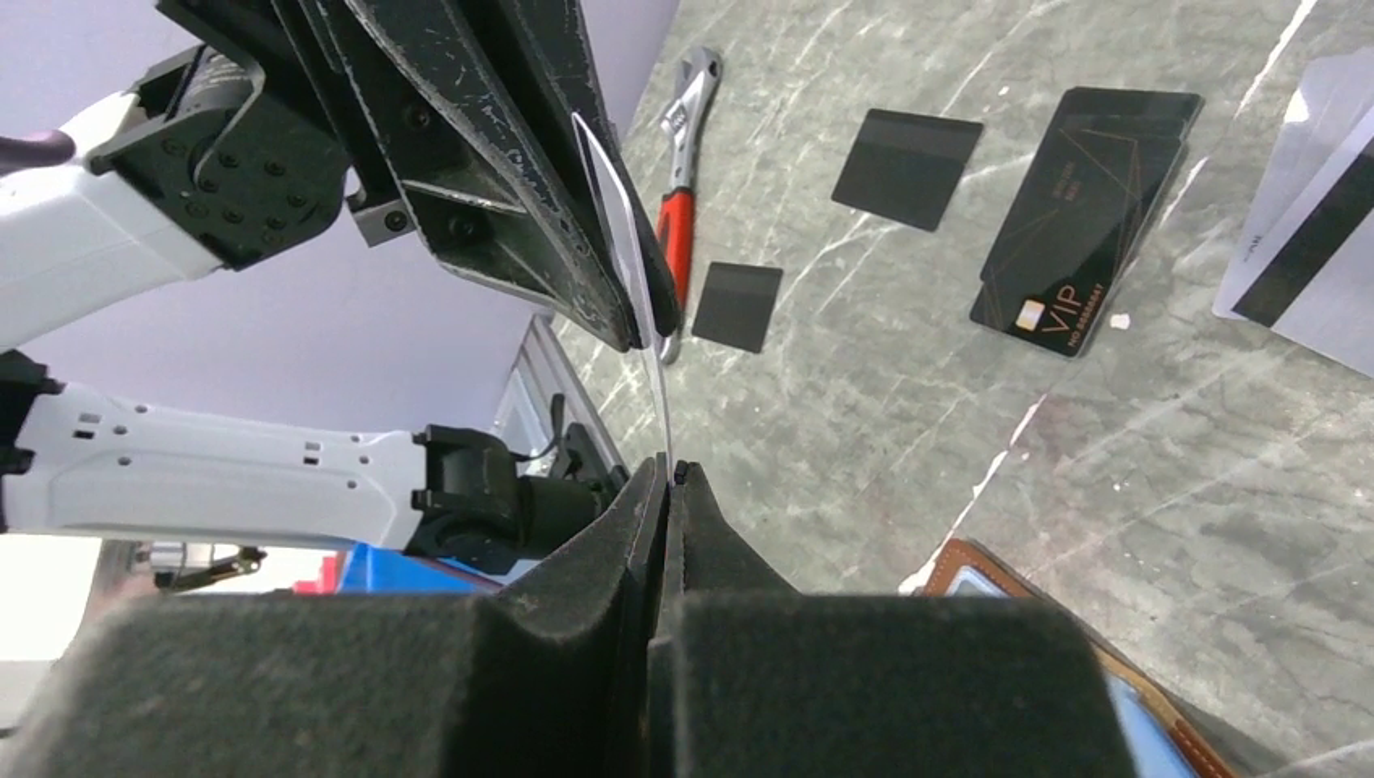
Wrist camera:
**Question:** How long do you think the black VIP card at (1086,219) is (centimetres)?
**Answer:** 8.5

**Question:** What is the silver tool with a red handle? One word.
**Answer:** Wrench

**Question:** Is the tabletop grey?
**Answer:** Yes, the tabletop is grey.

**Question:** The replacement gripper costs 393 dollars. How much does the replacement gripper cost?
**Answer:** The replacement gripper costs 393 dollars.

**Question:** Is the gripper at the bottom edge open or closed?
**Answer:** Nearly closed, on a thin item

